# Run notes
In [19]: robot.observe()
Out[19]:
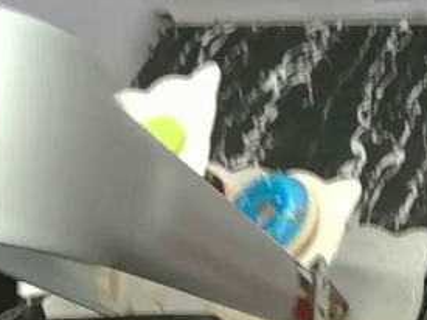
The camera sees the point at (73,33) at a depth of 96 cm.
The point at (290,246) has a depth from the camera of 46 cm.
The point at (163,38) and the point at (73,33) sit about 13 cm from each other.
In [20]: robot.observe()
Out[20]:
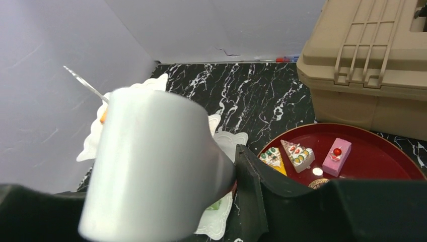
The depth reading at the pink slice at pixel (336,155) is 40 cm.
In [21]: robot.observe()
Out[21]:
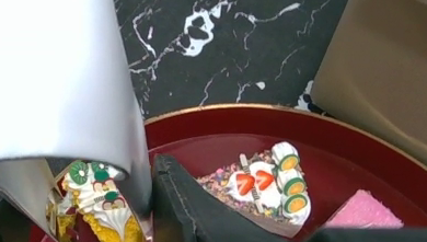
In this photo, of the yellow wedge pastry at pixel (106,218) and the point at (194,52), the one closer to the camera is the yellow wedge pastry at pixel (106,218).
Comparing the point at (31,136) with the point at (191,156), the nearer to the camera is the point at (31,136).
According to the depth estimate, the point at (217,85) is 34 cm from the camera.
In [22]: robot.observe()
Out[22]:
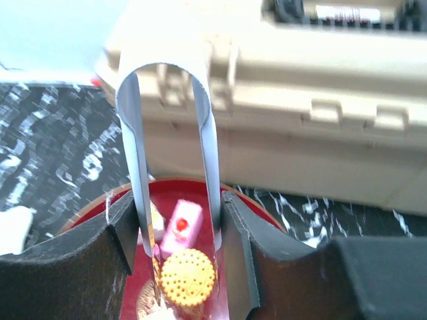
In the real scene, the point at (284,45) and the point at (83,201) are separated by 31 cm, point to point.
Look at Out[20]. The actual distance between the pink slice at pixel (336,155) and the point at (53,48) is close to 81 cm.
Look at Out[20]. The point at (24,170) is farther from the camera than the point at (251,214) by 55 cm.
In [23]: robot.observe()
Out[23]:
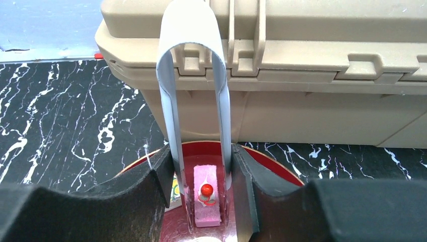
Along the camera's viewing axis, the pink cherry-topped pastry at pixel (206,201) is 24 cm out.
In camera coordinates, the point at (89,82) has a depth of 39 cm.
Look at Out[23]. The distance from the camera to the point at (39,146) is 32 cm.
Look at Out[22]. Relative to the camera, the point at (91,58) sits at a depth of 51 cm.
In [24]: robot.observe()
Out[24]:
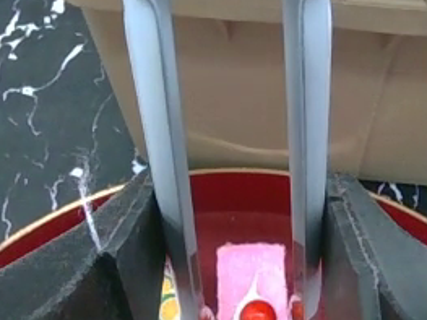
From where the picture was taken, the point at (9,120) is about 37 cm away.
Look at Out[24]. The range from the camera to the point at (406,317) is 7 cm.
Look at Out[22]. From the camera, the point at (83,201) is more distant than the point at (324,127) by 14 cm.
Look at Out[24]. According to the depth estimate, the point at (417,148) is 29 cm from the camera.
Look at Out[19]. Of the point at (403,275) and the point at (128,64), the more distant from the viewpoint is the point at (128,64).
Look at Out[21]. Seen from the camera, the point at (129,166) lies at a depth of 11 cm.
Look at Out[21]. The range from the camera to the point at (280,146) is 29 cm.
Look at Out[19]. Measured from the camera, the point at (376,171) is 65 cm away.
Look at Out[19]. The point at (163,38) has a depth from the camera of 100 cm.
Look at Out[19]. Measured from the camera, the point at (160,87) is 45 cm away.
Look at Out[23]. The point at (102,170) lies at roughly 30 cm from the camera.
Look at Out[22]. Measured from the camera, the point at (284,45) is 23 cm away.
